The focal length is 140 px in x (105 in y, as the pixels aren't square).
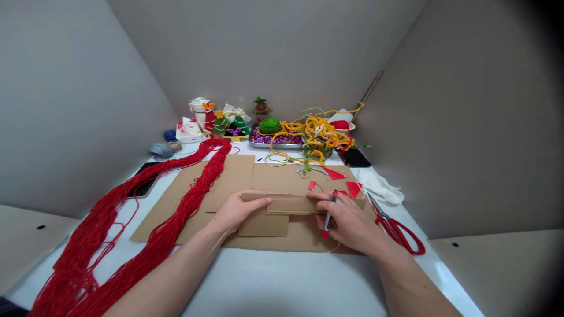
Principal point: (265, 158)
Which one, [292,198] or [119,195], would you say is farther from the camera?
[119,195]

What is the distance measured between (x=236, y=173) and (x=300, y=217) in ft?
0.760

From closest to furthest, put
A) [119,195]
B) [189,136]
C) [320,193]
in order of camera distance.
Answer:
[320,193], [119,195], [189,136]

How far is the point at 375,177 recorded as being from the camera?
0.418 metres

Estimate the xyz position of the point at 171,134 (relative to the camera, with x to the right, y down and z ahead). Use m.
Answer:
(-0.361, -0.125, 0.530)

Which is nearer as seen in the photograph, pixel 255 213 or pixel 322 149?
pixel 255 213

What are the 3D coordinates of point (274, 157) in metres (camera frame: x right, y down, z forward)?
(0.032, -0.007, 0.485)

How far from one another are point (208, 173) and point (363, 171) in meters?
0.477

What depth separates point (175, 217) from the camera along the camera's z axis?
0.290 metres

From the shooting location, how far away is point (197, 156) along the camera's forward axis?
0.448 meters

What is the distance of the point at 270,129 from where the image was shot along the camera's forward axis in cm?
54.1

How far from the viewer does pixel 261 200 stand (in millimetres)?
256

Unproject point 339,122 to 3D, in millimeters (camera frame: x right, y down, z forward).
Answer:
(280, -181, 518)

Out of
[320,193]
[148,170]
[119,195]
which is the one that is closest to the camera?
[320,193]

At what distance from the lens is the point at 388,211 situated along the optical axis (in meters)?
0.336

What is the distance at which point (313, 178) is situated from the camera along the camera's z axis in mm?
406

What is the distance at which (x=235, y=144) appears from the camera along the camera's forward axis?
541mm

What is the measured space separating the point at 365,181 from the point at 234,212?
384 millimetres

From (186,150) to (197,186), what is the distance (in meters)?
0.246

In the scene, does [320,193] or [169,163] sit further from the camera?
[169,163]

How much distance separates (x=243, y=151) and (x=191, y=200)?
27.2 centimetres

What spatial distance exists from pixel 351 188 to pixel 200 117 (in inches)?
23.72

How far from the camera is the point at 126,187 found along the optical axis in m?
0.352
